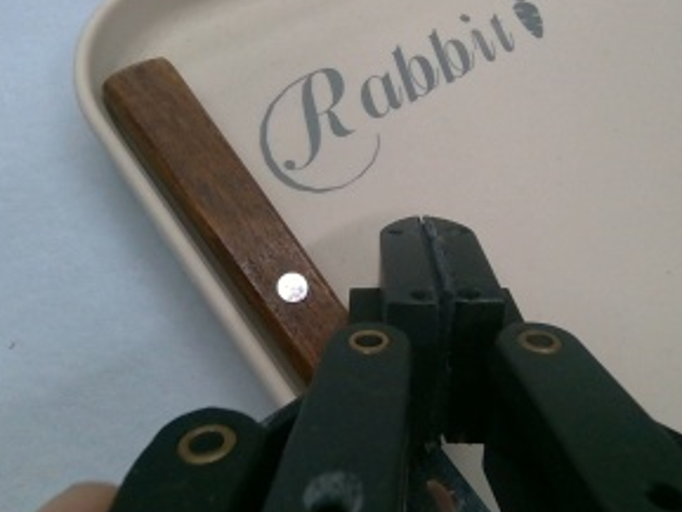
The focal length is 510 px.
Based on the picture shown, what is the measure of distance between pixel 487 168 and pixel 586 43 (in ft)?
0.200

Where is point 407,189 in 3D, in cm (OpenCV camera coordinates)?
(1.6, -1.6, 12.4)

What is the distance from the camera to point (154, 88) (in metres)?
0.112

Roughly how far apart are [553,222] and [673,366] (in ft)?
0.144

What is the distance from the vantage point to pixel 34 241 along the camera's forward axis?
0.110m

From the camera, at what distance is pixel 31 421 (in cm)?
9.7

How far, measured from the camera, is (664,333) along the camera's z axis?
0.118m

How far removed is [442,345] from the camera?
79mm

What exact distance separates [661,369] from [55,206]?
142 mm

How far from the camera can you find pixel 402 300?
0.078 m

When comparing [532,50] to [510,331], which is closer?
[510,331]

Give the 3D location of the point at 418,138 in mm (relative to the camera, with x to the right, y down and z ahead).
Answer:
(20, -30, 130)

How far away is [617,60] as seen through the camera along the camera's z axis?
151 mm

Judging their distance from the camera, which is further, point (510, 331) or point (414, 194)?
point (414, 194)

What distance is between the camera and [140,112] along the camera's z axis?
109mm

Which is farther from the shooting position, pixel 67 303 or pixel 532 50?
pixel 532 50

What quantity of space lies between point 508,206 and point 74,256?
0.100 meters

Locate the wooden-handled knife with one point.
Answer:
(225, 220)
